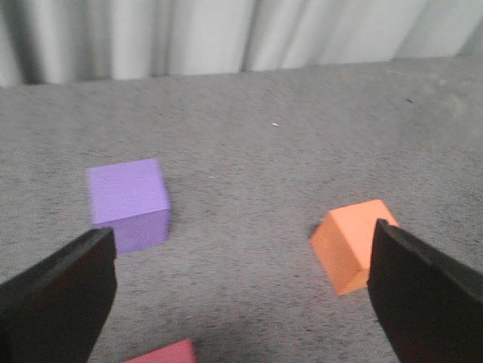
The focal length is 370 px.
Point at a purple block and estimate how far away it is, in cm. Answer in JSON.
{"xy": [130, 200], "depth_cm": 31.8}
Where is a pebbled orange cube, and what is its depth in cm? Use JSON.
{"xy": [341, 241], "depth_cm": 33.9}
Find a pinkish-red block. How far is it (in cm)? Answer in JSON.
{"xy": [179, 352], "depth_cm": 24.7}
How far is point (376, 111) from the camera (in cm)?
56.8
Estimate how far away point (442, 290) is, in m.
0.077
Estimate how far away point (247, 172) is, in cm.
44.3
